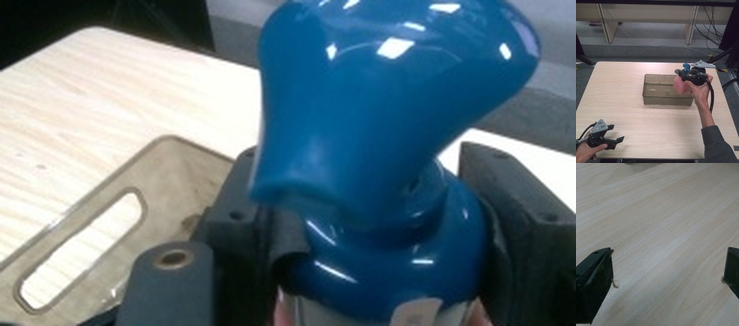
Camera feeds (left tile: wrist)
In camera coordinates, the surface at (74,18) has a depth of 52.0 in.
The surface at (218,107) is more remote from the camera than the surface at (387,252) by 15.4 in.
Judging by eye, the surface at (101,144) is 17.3 in from the camera.
Looking at the surface at (381,89) and the surface at (252,11), the one further back is the surface at (252,11).
The camera sees the surface at (383,305) at a depth of 2.8 in.
